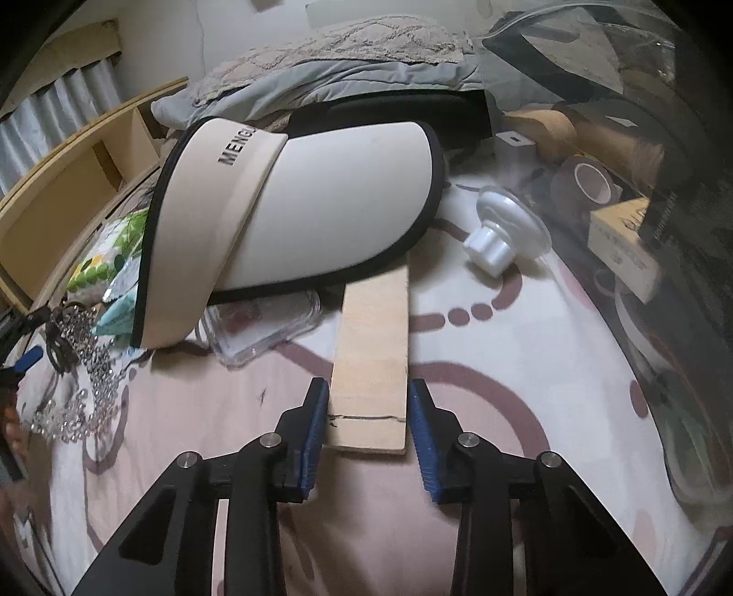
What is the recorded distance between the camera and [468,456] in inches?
2.79

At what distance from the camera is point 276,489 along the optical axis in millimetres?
64

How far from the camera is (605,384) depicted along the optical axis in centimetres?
9.9

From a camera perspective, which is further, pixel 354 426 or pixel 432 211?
pixel 432 211

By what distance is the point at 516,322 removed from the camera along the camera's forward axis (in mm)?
133

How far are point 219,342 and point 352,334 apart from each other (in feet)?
0.297

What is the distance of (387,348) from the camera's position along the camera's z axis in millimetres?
125

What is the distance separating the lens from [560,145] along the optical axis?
133 millimetres

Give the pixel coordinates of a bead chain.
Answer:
(99,376)

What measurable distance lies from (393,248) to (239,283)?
86 mm

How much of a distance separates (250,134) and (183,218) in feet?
0.239

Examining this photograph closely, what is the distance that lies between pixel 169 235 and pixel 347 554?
0.168 metres

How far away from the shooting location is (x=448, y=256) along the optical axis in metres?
0.173

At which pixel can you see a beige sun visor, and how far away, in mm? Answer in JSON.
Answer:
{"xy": [292, 206], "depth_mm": 139}

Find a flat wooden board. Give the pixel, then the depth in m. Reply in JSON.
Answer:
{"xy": [373, 363], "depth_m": 0.122}

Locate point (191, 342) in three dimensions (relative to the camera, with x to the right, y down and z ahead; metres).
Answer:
(-0.125, 0.018, 0.171)

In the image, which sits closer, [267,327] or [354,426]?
[354,426]

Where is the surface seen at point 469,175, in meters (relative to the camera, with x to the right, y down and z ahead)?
(0.095, -0.133, 0.232)

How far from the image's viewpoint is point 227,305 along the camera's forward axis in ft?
0.532
